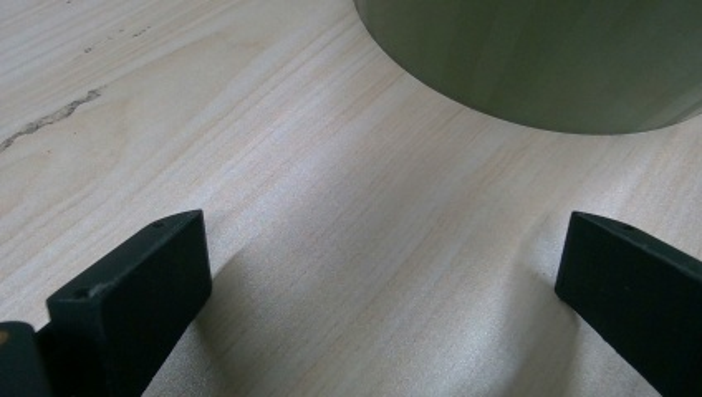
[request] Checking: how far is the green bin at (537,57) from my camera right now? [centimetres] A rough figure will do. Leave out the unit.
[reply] 10
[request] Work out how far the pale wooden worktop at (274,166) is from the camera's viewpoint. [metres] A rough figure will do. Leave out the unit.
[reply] 0.11
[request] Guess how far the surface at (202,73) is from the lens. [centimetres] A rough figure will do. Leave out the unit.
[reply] 13
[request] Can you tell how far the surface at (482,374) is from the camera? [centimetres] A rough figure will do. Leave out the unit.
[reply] 9
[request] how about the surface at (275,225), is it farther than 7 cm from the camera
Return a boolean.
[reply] True
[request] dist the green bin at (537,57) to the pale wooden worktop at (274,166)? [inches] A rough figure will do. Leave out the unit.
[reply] 3
